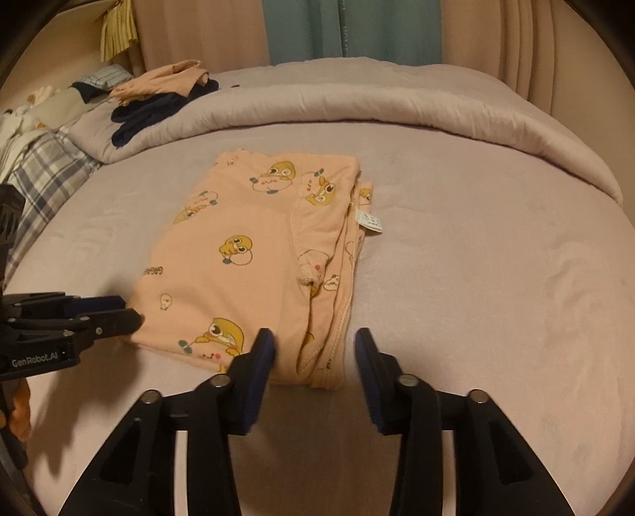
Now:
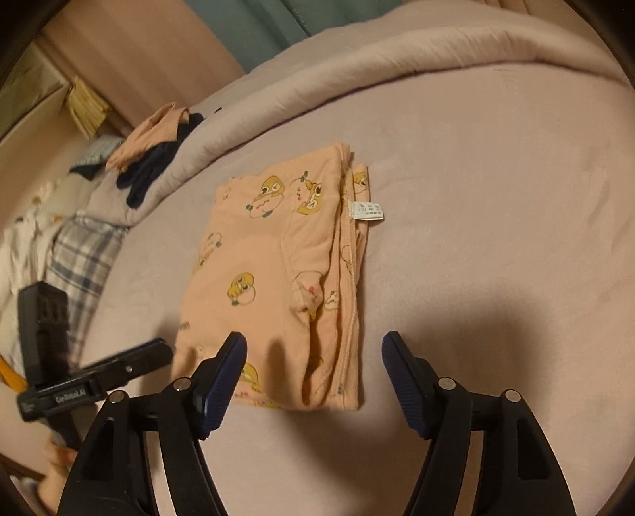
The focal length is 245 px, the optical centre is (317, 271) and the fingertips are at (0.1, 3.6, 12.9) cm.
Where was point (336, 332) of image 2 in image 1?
[332, 312]
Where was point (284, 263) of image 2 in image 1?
[292, 238]
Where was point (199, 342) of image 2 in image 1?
[170, 290]
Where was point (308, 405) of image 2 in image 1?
[299, 375]
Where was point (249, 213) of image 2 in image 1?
[253, 185]
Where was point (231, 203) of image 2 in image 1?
[235, 170]
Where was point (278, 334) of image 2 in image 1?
[274, 301]
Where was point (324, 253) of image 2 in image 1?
[333, 241]
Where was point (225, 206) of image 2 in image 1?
[227, 171]
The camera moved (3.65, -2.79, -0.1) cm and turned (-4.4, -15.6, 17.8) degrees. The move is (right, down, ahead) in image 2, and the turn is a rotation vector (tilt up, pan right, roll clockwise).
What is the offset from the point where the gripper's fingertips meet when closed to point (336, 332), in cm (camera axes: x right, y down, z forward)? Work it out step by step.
In image 1: (332, 312)
Lens distortion: small
With the camera's turn undone = (332, 312) rotated by (4.4, 15.6, -17.8) degrees = (410, 277)
Parallax in x = 410 - 336 = 74 px
Pixels from centre = 410 - 317 = 93 px
Depth = (focal length × move right - pixels from centre × move ahead) / parallax = (245 × 3.65 - 93 × (-0.1)) / 74 = (894.25 - (-9.3)) / 74 = 903.55 / 74 = 12.2 cm
Right of the camera = (x - centre x) × depth / focal length = (336 - 317) × 12.2 / 245 = 0.9 cm
Down from the camera = (y - centre y) × depth / focal length = (332 - 271) × 12.2 / 245 = 3.0 cm
From the fingertips = (right, down, depth) - fingertips = (0.9, 3.0, 12.2) - (0.1, 3.6, 12.9) = (0.8, -0.6, -0.7) cm
Between the fingers? yes
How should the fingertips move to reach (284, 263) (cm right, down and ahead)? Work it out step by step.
In image 1: (292, 238)
Lens distortion: small
With the camera's turn undone = (292, 238) rotated by (4.4, 15.6, -17.8) degrees = (346, 218)
Parallax in x = 346 - 284 = 62 px
Pixels from centre = 346 - 317 = 29 px
Depth = (focal length × move right - pixels from centre × move ahead) / parallax = (245 × 3.65 - 29 × (-0.1)) / 62 = (894.25 - (-2.9)) / 62 = 897.15 / 62 = 14.5 cm
Right of the camera = (x - centre x) × depth / focal length = (284 - 317) × 14.5 / 245 = -2.0 cm
Down from the camera = (y - centre y) × depth / focal length = (263 - 271) × 14.5 / 245 = -0.5 cm
From the fingertips = (right, down, depth) - fingertips = (-2.0, -0.5, 14.5) - (0.1, 3.6, 12.9) = (-2.1, -4.1, 1.6) cm
Between the fingers? no
